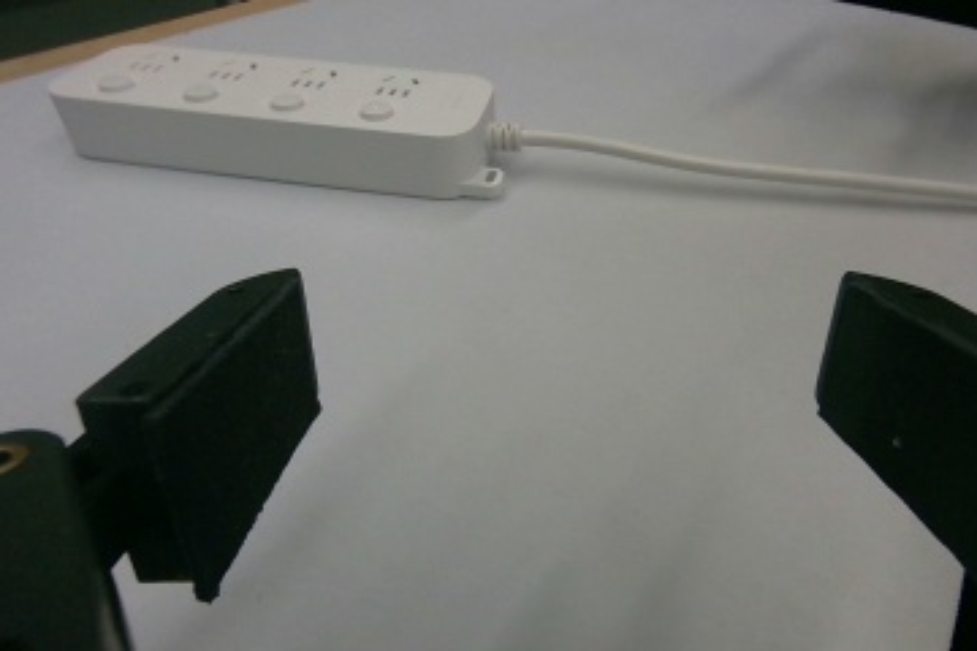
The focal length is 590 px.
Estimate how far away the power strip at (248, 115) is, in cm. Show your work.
Real size ~ 19.9 cm
Opposite edges: (49, 94), (484, 140)
Apparent size = sqrt((484 - 49)**2 + (140 - 94)**2) = 437 px
Depth = focal length * real size / apparent size = 590 * 19.9 / 437 = 26.9 cm
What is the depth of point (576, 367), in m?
0.196
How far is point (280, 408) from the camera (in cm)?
8.3
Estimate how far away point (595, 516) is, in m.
0.158
